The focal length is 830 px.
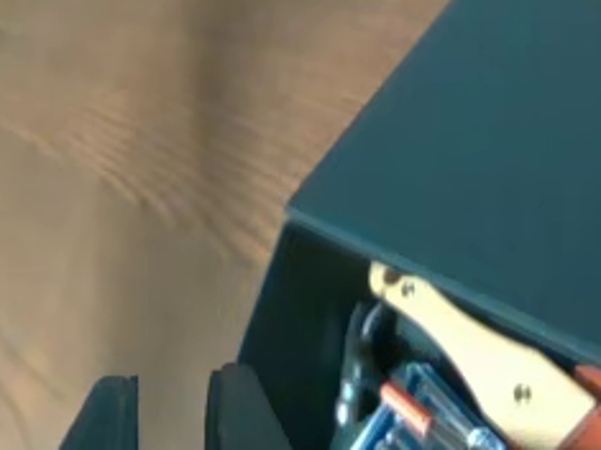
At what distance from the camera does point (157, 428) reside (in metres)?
0.079

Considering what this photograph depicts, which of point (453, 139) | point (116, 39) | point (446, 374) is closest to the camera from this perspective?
point (453, 139)

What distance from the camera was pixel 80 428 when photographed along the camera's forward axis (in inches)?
3.05

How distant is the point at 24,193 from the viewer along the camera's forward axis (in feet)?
2.764

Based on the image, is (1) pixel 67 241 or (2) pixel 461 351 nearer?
(2) pixel 461 351

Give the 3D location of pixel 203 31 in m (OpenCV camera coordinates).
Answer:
(-0.075, -0.148, 0.629)

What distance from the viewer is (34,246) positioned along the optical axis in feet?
2.627

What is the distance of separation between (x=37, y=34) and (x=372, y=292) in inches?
24.69

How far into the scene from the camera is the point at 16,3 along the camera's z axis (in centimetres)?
97.6

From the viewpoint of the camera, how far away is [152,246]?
63.2 centimetres

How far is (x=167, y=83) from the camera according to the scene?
65.7 cm

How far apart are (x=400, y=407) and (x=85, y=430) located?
0.348m

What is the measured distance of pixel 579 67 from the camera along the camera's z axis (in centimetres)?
35.5

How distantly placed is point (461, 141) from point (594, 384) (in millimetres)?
105

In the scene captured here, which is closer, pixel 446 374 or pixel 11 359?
pixel 446 374

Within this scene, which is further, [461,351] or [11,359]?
[11,359]

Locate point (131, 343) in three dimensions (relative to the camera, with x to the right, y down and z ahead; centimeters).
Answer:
(-12.9, 9.0, 63.1)

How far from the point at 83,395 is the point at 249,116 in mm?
279

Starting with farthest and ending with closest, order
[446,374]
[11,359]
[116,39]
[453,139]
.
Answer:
1. [11,359]
2. [116,39]
3. [446,374]
4. [453,139]

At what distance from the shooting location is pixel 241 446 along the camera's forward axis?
77 mm

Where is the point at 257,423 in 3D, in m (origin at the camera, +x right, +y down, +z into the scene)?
(-0.005, 0.019, 0.081)

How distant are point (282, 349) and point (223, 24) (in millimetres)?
290

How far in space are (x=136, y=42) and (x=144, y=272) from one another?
0.213 meters
